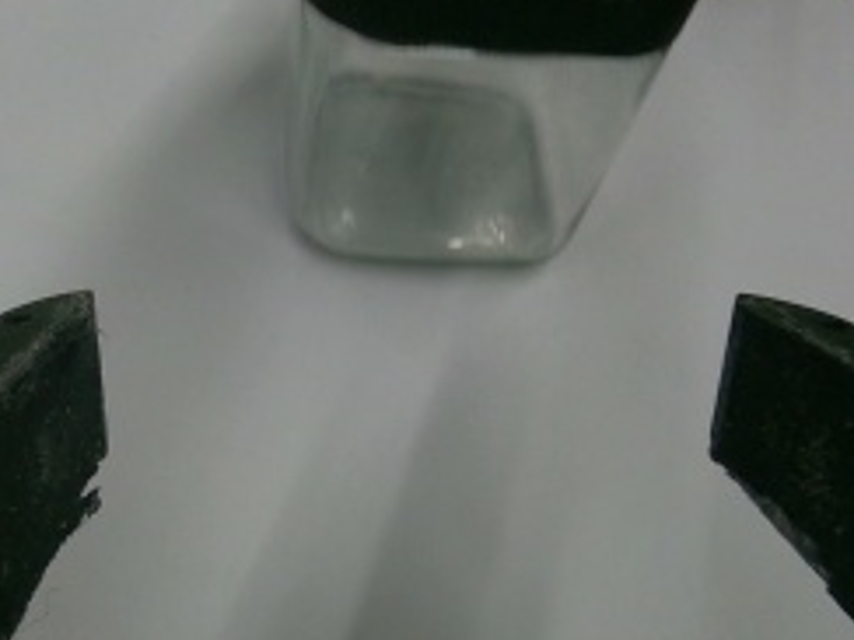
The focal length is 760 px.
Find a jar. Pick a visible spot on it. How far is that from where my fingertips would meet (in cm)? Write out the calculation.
Where the fingertips would meet: pixel (407, 333), depth ≈ 11.4 cm
Jar: pixel (477, 75), depth ≈ 14.2 cm
Forward = object depth − fingertip depth = 14.2 − 11.4 = 2.8 cm
Right of the fingertips ≈ 1.6 cm
Down from the fingertips ≈ -4.7 cm
Distance = √(forward² + right² + down²) = √(2.8² + 1.6² + (-4.7)²) = 5.7 cm
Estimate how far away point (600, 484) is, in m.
0.164
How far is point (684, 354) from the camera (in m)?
0.185
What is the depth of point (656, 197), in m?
0.215
